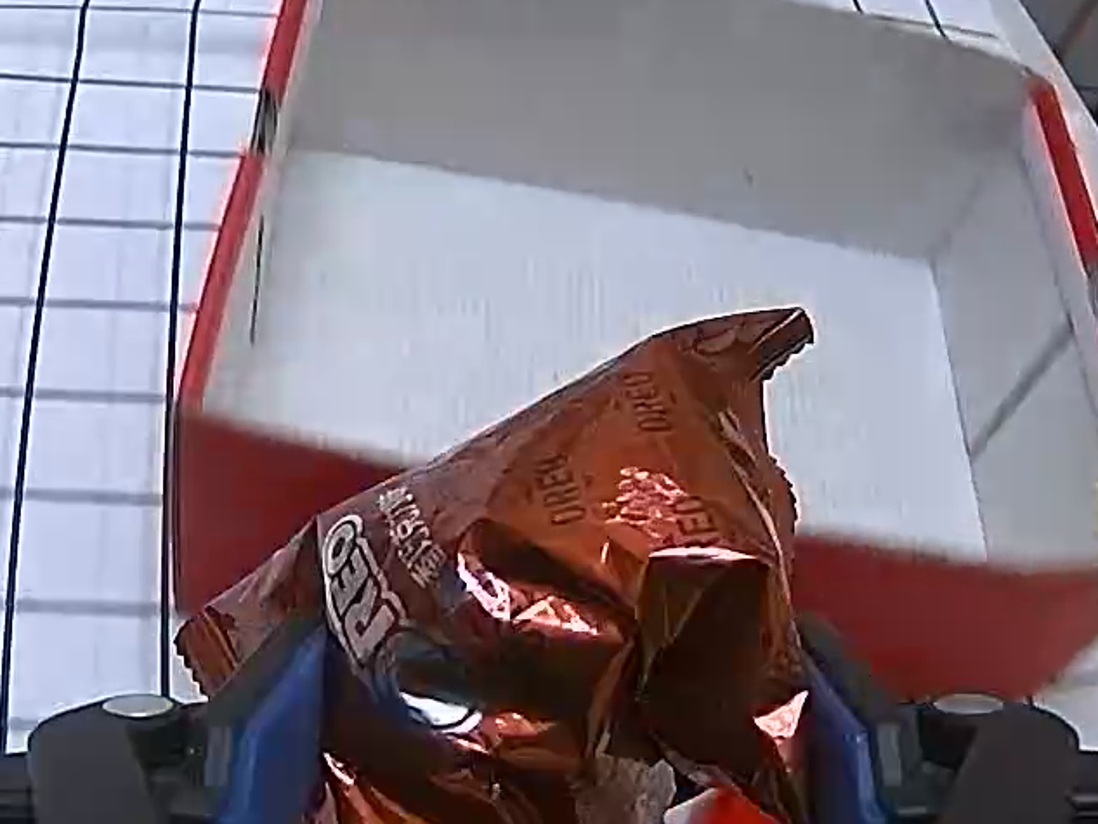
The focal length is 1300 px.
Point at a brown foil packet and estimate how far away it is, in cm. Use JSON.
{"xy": [561, 613], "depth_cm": 13.6}
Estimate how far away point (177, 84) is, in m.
0.51
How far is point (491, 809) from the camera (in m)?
0.13
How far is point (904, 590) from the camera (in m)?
0.33
